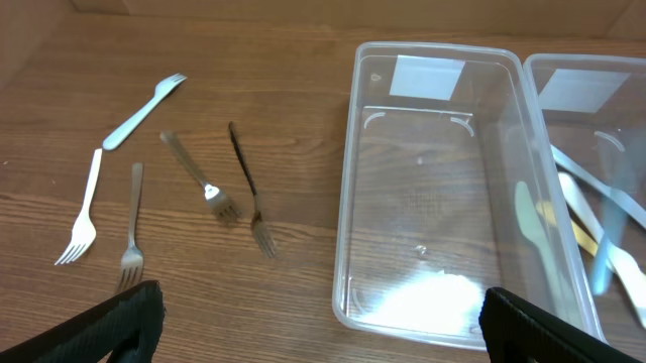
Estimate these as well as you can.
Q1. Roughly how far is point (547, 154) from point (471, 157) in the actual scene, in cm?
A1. 12

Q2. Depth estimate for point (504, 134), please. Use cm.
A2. 39

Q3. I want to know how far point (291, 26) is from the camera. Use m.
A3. 0.56

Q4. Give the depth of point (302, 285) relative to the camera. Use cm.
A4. 34

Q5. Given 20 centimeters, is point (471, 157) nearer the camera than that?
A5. no

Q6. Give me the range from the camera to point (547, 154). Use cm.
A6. 30

